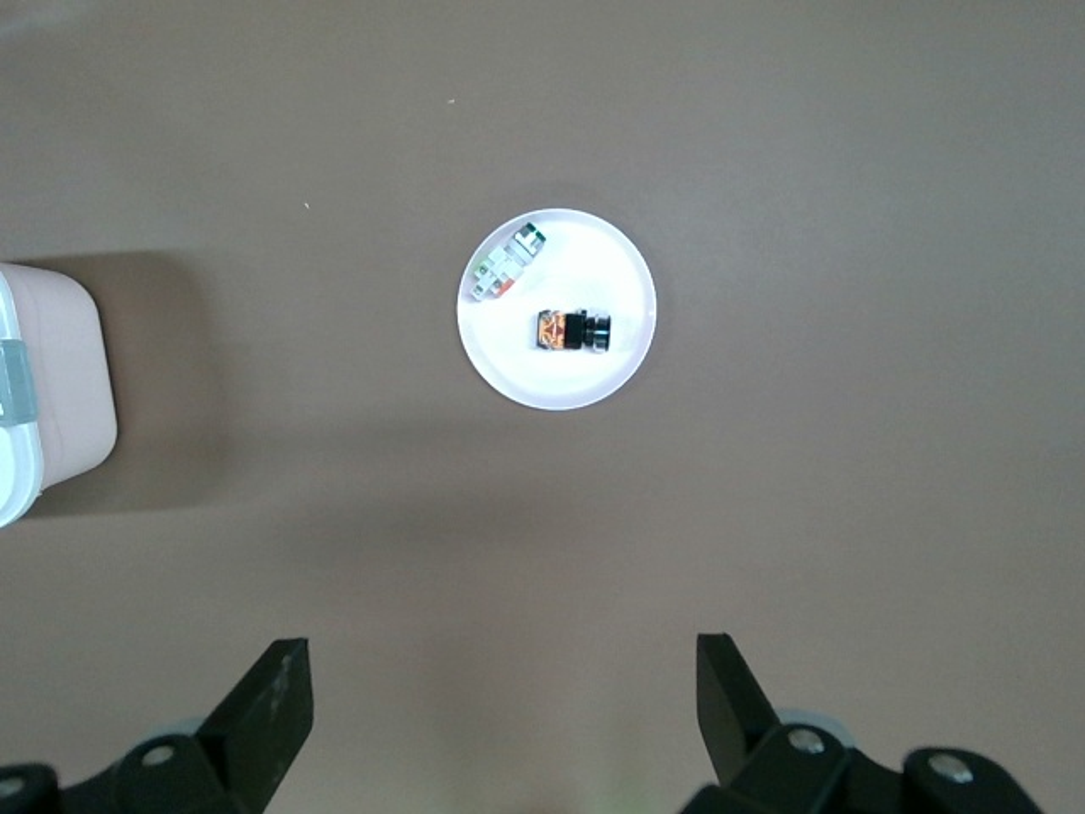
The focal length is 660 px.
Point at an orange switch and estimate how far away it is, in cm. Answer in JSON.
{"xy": [573, 331], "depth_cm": 60.7}
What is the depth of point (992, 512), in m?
0.633
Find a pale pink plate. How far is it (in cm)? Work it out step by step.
Pixel: (545, 385)
Opposite edges: (456, 309), (656, 309)
Apparent size = 656 − 456 = 200 px
Actual size ≈ 18.6 cm
Distance = focal length × actual size ÷ apparent size = 660 × 18.6 ÷ 200 = 61.4 cm
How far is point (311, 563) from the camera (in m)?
0.671
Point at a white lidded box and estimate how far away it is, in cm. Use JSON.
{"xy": [51, 392], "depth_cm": 55.0}
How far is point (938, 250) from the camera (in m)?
0.600
